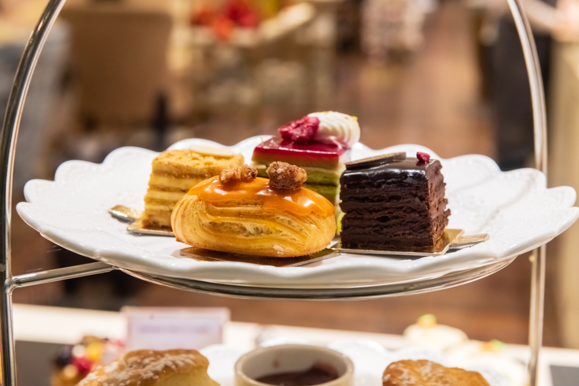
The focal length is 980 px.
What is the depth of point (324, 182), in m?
0.451
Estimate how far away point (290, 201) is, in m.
0.394
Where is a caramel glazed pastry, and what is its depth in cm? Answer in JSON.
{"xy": [255, 214], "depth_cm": 39.5}
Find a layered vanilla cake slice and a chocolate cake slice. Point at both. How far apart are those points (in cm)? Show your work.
Layered vanilla cake slice: at (179, 180), depth: about 45.1 cm
Chocolate cake slice: at (393, 202), depth: about 42.4 cm
Gap in the image plane: about 9.6 cm
Depth gap = 45.1 - 42.4 = 2.7 cm
Straight-line distance = sqrt(gap in the image plane^2 + depth gap^2) = sqrt(9.6^2 + 2.7^2) = 10.0 cm
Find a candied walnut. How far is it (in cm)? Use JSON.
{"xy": [285, 176], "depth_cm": 39.5}
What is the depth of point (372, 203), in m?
0.425
